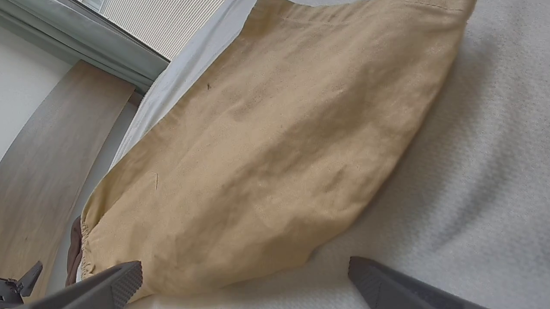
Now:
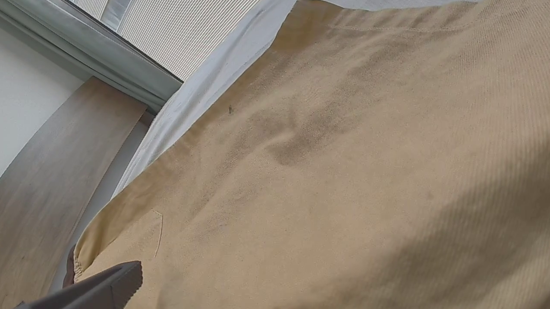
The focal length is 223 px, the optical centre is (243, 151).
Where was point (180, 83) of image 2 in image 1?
[167, 62]
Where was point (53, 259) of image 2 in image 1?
[56, 237]
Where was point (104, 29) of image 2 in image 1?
[88, 12]
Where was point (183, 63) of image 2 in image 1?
[170, 40]
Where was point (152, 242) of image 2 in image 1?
[149, 196]
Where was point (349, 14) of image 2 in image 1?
[297, 9]
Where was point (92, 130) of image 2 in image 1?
[84, 112]
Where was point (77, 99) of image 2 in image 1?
[67, 83]
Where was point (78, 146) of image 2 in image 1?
[71, 128]
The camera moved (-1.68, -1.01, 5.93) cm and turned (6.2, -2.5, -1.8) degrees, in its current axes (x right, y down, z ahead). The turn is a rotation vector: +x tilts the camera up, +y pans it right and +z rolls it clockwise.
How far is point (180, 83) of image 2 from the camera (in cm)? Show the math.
Same point in image 1: (167, 62)
Lens distortion: too large to triangulate
Depth ≈ 118.0 cm
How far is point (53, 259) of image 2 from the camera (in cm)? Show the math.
Same point in image 1: (56, 237)
Lens distortion: too large to triangulate
Depth ≈ 62.9 cm
